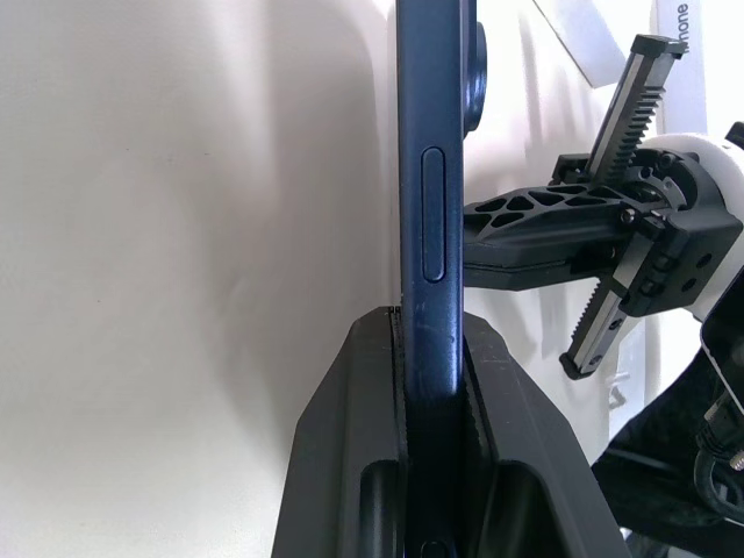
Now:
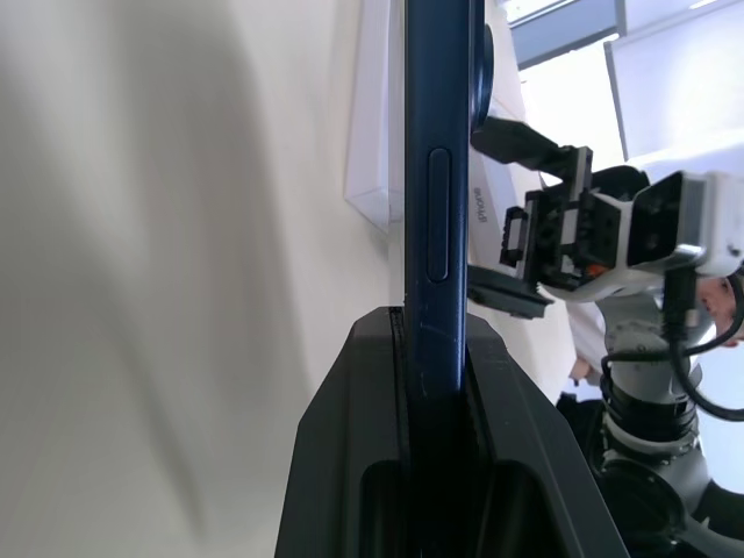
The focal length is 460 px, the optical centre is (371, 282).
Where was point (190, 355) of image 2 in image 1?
[307, 93]
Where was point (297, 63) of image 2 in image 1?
out of view
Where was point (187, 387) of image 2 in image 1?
[301, 131]
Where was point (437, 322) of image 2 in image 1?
moved
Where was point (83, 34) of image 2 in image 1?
out of view
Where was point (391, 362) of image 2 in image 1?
on the gripper
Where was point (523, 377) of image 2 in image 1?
on the gripper
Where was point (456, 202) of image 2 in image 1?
on the gripper
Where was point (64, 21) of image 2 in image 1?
out of view
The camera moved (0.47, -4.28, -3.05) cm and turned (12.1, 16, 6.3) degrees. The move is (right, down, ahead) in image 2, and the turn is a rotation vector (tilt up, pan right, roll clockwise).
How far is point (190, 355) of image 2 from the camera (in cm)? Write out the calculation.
Match in image 1: (307, 93)
Lens distortion: small
Corrected for the turn = (307, 93) rotated by (-12.1, -16, -6.3) degrees = (159, 204)
Parallax in y = 204 - 355 = -151 px
Pixels from centre = 204 - 282 = -78 px
Depth = (focal length × move down - pixels from centre × move ahead) / parallax = (460 × (-4.28) - (-78) × (-3.05)) / (-151) = (-1968.8 - 237.9) / (-151) = -2206.7 / (-151) = 14.6 cm
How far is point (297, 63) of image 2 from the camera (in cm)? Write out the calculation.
Match in image 1: out of view, so can't triangulate
Depth by eye ≈ 21.8 cm
